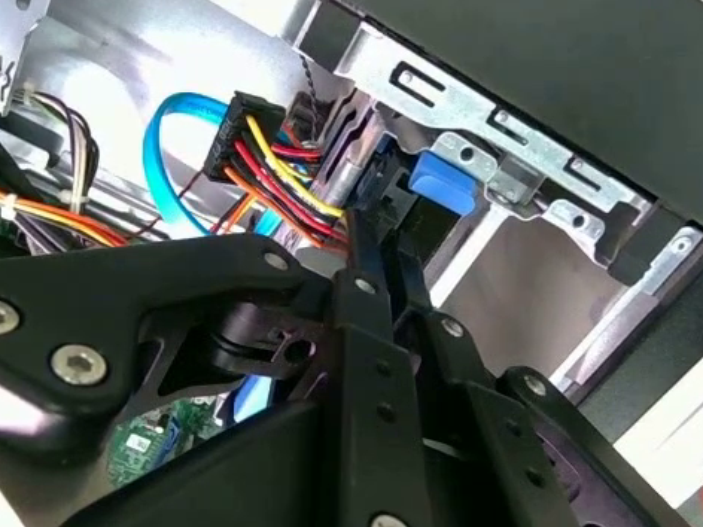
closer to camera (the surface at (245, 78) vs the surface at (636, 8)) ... The surface at (636, 8)
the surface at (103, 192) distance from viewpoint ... 306 mm
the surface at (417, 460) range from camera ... 76 mm
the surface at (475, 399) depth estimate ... 98 mm
